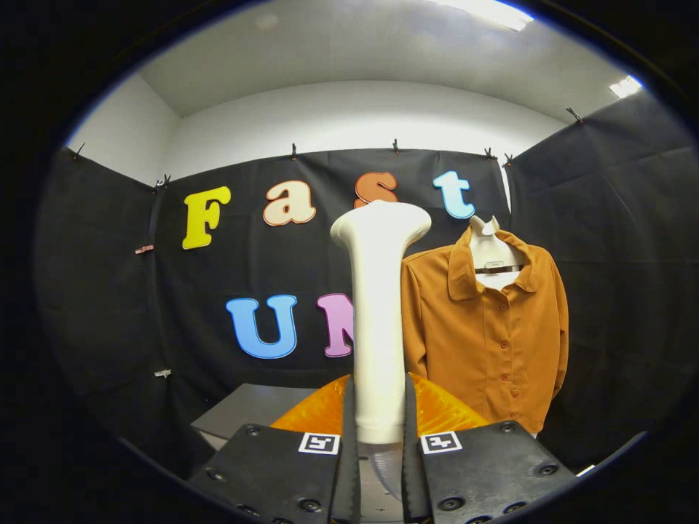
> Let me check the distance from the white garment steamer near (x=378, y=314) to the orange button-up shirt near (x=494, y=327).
41.1 centimetres
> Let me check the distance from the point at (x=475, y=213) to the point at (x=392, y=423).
120.6 centimetres
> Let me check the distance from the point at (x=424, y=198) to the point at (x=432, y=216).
11.0 centimetres
